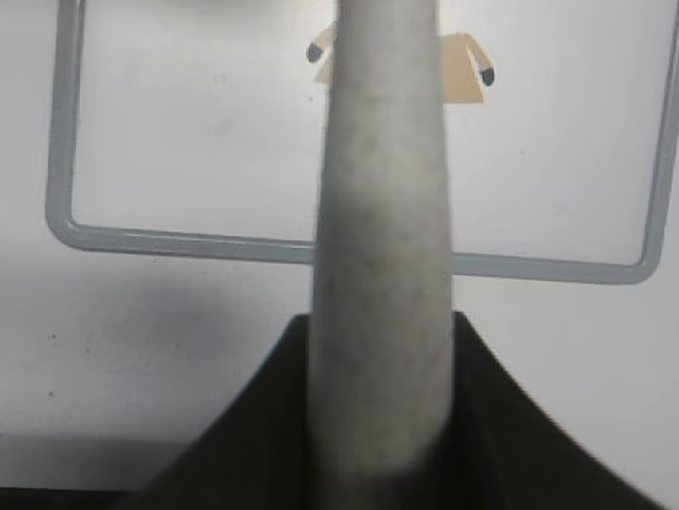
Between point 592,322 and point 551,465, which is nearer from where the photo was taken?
point 551,465

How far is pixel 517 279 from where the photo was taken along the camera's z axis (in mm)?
273

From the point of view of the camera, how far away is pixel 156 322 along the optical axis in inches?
10.26

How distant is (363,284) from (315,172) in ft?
0.590

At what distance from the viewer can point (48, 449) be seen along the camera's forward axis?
0.263 metres

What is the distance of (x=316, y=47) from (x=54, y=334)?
5.29 inches

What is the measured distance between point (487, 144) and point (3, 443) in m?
0.200

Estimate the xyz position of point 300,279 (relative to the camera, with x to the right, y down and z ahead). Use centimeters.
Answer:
(-1.4, 0.9, 26.4)

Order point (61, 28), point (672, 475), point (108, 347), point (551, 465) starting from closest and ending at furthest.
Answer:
point (551, 465) < point (61, 28) < point (108, 347) < point (672, 475)

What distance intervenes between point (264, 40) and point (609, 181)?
0.138 m

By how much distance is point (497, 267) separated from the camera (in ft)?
0.869

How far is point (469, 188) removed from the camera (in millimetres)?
260

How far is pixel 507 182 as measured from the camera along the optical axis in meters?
0.261

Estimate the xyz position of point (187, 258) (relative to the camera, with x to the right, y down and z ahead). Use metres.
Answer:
(-0.054, 0.001, 0.259)

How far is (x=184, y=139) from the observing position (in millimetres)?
247

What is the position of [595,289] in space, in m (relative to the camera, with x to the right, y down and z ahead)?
(0.100, 0.014, 0.276)

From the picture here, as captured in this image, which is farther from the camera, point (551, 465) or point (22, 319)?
point (22, 319)

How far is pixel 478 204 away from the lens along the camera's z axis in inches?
10.26

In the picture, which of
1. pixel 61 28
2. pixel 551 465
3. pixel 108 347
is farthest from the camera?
pixel 108 347

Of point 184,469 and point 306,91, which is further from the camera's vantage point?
point 306,91

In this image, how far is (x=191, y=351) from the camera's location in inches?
10.37

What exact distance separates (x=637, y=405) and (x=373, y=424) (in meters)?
0.241

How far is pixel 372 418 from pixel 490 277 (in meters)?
0.201
